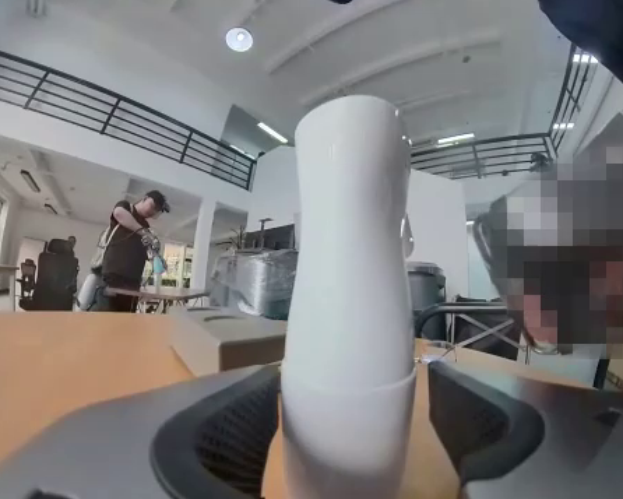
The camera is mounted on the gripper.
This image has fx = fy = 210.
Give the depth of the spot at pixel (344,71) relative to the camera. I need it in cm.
505.1

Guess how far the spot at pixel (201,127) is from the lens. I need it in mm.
4590

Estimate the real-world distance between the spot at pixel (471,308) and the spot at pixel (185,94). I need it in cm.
641.8

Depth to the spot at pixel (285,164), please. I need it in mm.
4580

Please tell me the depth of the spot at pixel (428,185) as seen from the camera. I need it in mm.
2517

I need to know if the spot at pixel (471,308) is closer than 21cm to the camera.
no

